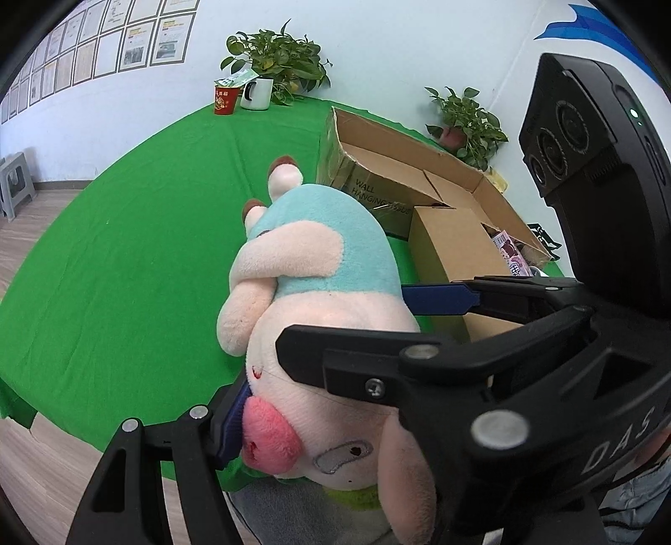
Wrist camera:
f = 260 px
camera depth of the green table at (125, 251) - 202 millimetres.
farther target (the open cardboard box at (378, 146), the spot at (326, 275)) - The open cardboard box at (378, 146).
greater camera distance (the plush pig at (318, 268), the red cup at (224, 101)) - The red cup.
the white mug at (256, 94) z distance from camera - 598 millimetres.
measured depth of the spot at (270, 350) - 96 millimetres.
